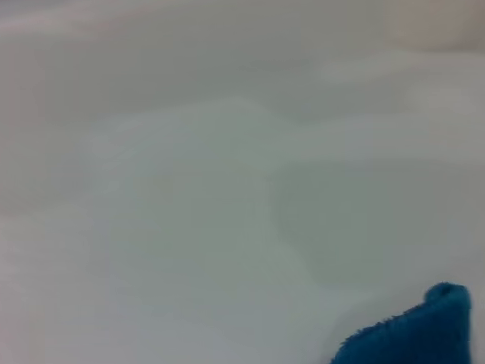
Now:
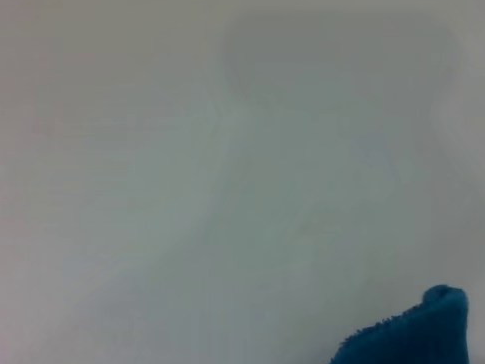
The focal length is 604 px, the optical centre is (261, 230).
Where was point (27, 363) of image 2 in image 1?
out of view
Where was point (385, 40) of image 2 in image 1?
out of view
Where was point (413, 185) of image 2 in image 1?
out of view
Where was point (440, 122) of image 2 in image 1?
out of view
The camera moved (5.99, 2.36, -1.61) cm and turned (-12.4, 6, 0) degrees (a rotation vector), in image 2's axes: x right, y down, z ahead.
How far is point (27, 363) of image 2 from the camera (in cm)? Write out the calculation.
In image 1: out of view, so can't triangulate
Depth by eye ≈ 23.7 cm
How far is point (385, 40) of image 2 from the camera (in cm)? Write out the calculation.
In image 1: out of view, so can't triangulate
Depth by eye ≈ 27.4 cm
